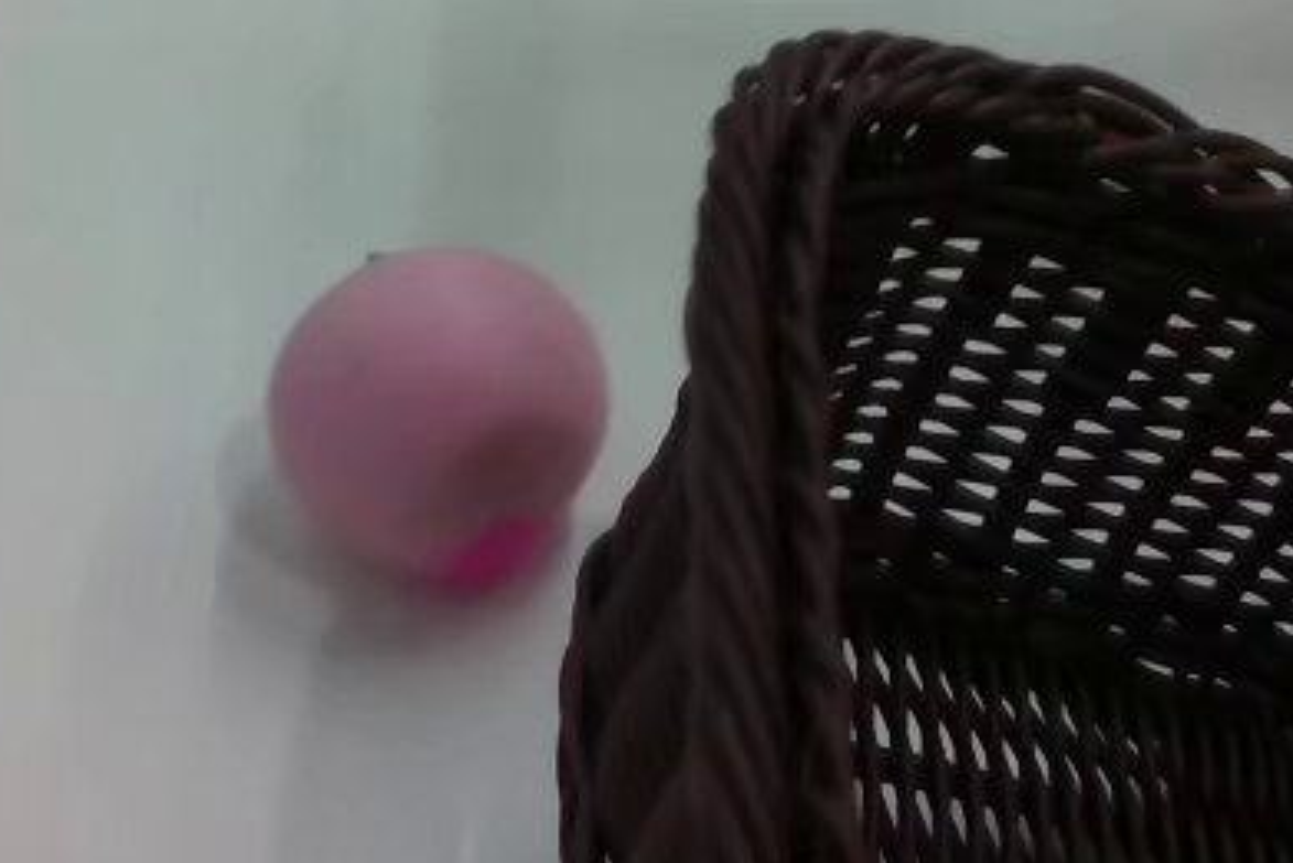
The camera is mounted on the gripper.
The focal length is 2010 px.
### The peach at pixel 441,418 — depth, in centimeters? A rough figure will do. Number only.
36

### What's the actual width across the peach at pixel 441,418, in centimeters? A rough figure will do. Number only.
6

